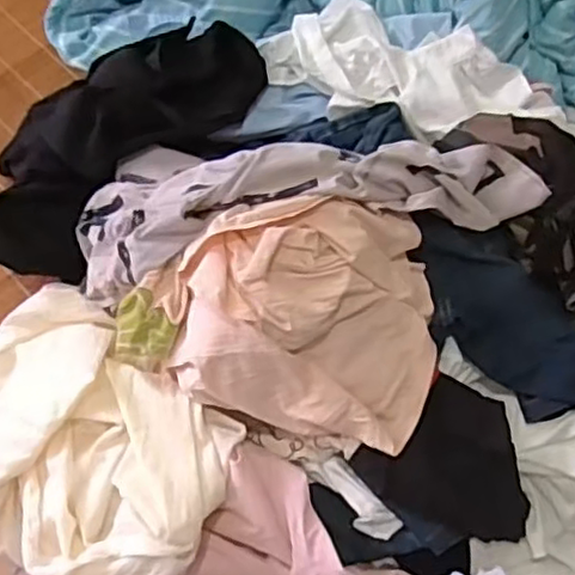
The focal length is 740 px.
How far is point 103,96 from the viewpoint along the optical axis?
2.999ft

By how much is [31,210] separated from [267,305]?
1.275 feet

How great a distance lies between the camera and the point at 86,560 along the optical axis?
0.699m

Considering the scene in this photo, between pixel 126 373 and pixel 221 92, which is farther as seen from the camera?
pixel 221 92

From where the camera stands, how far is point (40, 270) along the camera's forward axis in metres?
0.929

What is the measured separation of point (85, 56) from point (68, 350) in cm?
44.5

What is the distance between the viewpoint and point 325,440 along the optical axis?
0.739 metres

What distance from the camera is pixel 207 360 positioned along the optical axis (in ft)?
2.324

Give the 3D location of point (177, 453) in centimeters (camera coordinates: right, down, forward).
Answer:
(-10.6, 16.2, 73.0)

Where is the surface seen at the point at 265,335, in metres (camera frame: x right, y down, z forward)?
(-0.019, 0.044, 0.689)

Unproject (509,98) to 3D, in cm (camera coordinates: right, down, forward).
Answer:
(27.1, -23.0, 87.8)

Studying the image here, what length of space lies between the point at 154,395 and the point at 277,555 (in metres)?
0.201

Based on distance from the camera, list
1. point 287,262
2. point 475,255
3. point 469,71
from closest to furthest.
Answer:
point 287,262, point 475,255, point 469,71

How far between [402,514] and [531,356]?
0.209 metres

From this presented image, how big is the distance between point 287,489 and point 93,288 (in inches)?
13.15

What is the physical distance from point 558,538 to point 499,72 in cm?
53.9

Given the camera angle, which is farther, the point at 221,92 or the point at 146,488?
the point at 221,92

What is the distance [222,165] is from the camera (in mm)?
802

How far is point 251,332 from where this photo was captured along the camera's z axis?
692 millimetres

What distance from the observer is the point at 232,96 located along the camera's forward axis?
93.7 centimetres

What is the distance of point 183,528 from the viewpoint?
2.241ft

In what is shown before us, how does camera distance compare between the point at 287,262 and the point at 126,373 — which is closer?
the point at 287,262

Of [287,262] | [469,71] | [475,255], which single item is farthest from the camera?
[469,71]
